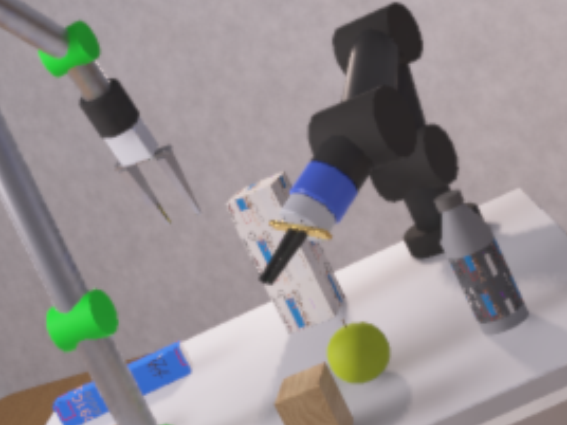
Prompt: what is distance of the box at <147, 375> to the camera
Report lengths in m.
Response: 1.68 metres.

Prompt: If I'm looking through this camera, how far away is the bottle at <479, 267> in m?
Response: 1.24 metres.

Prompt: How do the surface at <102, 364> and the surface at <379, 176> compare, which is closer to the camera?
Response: The surface at <102, 364>.

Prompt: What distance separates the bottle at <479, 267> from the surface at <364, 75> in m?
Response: 0.37 metres.

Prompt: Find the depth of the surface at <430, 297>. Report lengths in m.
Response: 1.49 metres.

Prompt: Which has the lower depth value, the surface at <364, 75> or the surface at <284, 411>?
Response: The surface at <284, 411>.

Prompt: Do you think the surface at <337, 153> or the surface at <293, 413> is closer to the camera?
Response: The surface at <293, 413>.

